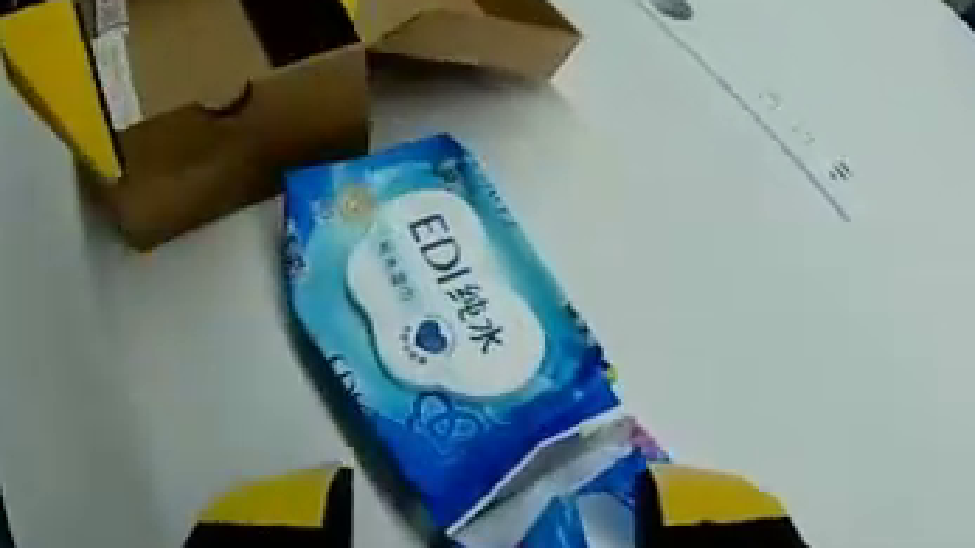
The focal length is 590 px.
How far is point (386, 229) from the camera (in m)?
0.287
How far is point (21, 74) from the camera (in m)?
0.100
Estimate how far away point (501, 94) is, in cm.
40.5
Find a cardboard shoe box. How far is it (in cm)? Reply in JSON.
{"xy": [212, 122], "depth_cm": 26.5}
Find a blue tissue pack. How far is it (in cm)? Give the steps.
Pixel: (448, 333)
Endpoints: (335, 373), (530, 244)
Size in the image = √((530 − 335)² + (373 − 244)²) = 234 px
Physical size ≈ 11.1 cm
Distance = focal length × physical size ÷ size in the image = 590 × 11.1 ÷ 234 = 28.0 cm
